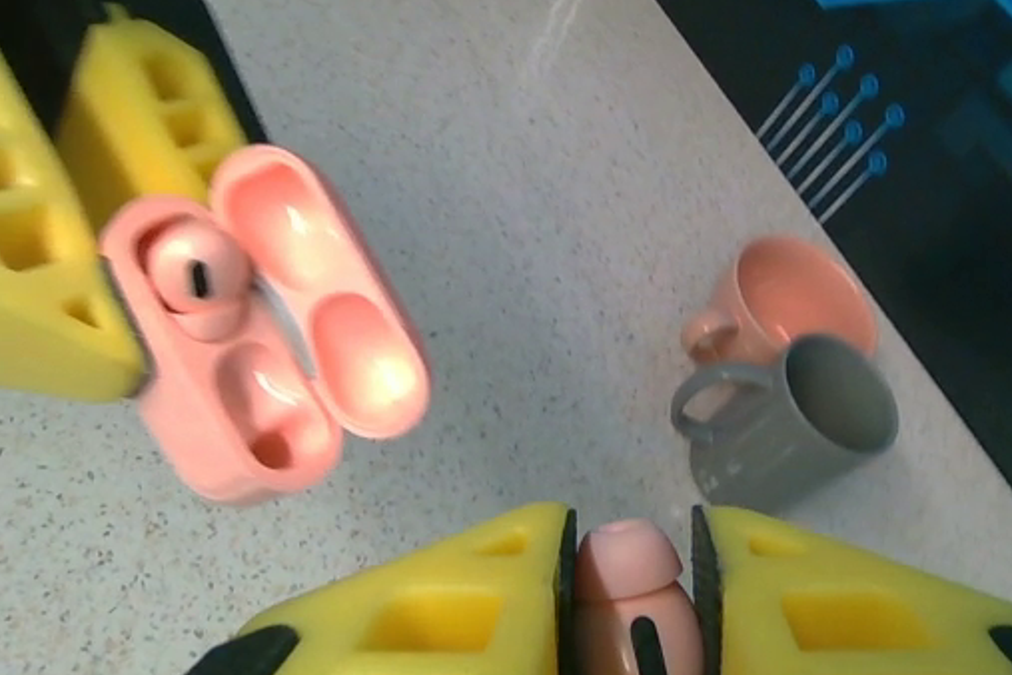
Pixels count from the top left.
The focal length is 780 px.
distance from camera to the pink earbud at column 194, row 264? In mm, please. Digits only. 134
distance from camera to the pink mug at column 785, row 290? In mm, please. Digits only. 586
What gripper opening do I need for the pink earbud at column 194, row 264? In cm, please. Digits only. 2.0
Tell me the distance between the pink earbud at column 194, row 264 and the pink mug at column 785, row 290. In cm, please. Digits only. 49.3
